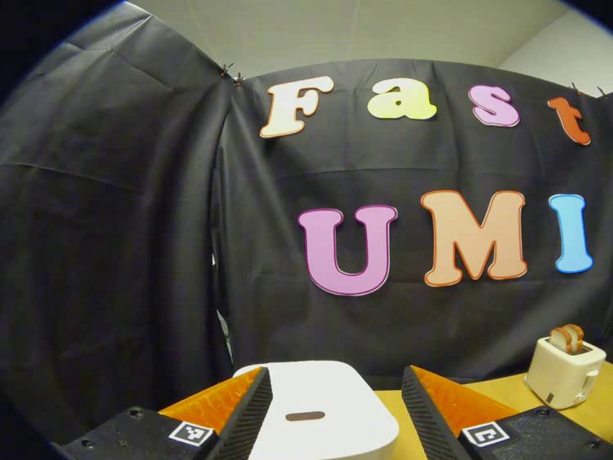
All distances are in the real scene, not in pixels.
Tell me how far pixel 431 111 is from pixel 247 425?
0.976 m

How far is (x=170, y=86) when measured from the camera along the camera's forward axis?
0.621 metres

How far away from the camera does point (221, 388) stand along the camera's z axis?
0.348ft

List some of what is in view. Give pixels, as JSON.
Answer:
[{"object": "white rice cooker", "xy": [317, 427]}]

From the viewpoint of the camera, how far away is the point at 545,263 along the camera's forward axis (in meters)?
0.548

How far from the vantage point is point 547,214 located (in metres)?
0.563

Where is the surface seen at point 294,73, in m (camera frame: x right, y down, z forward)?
(-0.079, -0.780, 0.951)

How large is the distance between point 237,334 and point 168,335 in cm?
25.1

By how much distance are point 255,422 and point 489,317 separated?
78.6 cm

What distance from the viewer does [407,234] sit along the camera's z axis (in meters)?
0.713

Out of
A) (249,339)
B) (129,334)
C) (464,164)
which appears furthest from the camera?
(249,339)

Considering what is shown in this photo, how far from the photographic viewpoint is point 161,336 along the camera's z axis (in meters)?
0.568

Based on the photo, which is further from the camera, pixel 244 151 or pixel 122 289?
pixel 244 151

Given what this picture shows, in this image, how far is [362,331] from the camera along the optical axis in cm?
72.2

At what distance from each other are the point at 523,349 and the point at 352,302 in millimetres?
620

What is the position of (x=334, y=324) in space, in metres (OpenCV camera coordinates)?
(0.084, 0.332, 0.753)

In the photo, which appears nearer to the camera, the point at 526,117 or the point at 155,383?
the point at 155,383

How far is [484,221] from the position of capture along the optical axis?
2.088 feet
